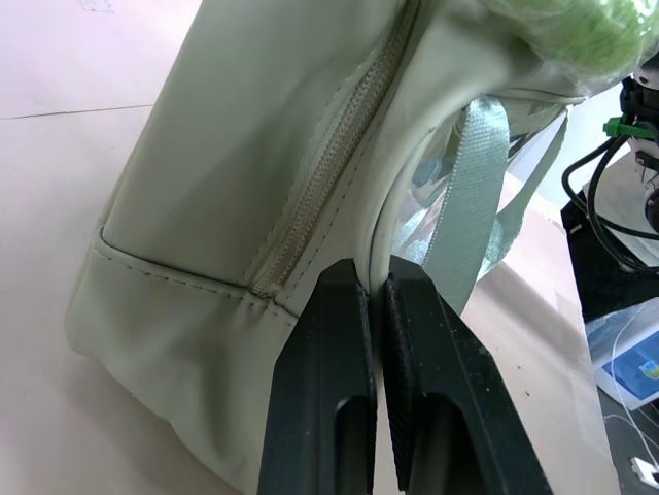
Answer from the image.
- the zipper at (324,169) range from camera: 100 millimeters
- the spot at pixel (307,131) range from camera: 100 millimeters
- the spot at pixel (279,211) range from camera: 109 millimeters
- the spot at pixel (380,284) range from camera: 81 millimeters
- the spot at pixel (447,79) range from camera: 86 millimeters
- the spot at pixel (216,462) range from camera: 124 millimeters
